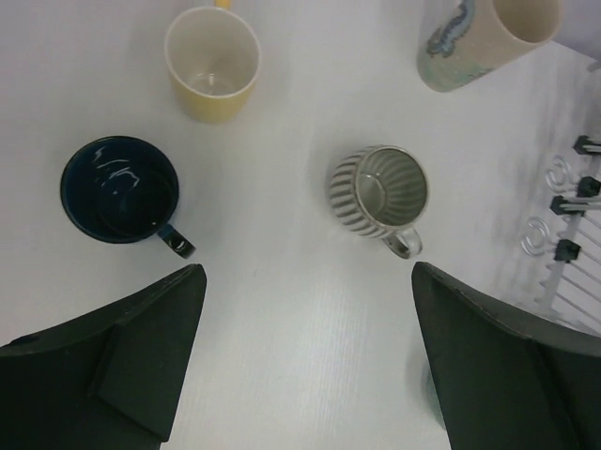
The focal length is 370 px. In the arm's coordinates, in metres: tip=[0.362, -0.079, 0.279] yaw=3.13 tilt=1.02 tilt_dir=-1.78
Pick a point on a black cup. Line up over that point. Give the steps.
Black cup: at (119, 187)
Going straight down, the gripper lands at: (238, 270)
Gap right in the image ≈ -0.122 m
Gap up in the image ≈ 0.086 m
Image right, in the arm's axes = (cos(yaw), sin(yaw)) = (cos(3.13), sin(3.13)) = (-1.000, 0.012)
Image up, in the arm's axes = (-sin(yaw), cos(yaw)) = (-0.012, -1.000)
Move = gap right × image right + gap up × image up = -0.122 × (-1.000, 0.012) + 0.086 × (-0.012, -1.000) = (0.121, -0.087) m
New position = tip + move = (0.362, -0.079) + (0.121, -0.087) = (0.483, -0.166) m
Distance to move = √(0.121² + (-0.087)²) = 0.149 m
Lined up already (within 0.02 m)? 0.149 ≥ 0.02, so no
